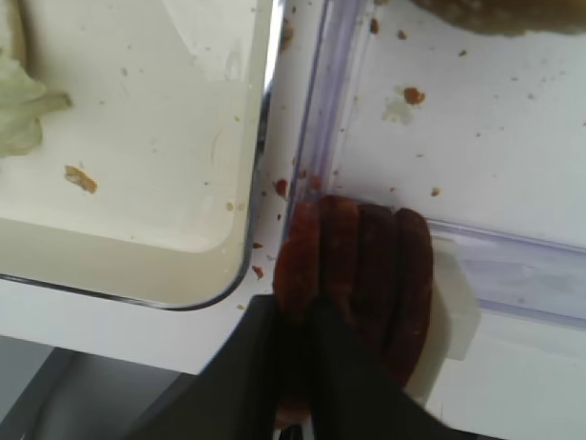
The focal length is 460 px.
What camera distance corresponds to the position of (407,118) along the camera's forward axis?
0.520 feet

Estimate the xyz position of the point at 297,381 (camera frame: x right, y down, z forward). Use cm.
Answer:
(0.1, 3.7, 10.9)

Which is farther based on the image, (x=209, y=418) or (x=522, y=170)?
(x=522, y=170)

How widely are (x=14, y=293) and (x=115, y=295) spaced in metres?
0.07

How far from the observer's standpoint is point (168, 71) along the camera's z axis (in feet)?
0.52

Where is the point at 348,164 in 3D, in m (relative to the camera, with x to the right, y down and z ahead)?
(0.020, -0.020, 0.168)

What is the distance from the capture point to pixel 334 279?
0.420 ft

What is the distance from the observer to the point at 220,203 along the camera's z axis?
7.08 inches

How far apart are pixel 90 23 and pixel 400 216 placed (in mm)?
119

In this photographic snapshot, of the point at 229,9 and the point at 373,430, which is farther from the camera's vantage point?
the point at 229,9

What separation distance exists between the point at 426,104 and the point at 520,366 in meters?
0.13

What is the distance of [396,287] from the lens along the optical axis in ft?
0.43

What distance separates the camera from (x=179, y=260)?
0.621 feet

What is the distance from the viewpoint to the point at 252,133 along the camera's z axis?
0.17 m

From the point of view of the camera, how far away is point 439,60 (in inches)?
5.87

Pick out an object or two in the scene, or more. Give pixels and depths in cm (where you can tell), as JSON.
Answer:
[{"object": "clear holder", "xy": [519, 267]}, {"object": "tray", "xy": [258, 133], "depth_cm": 14.2}, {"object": "patties", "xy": [358, 277], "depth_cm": 13.0}]

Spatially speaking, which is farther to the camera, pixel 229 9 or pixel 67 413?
pixel 67 413
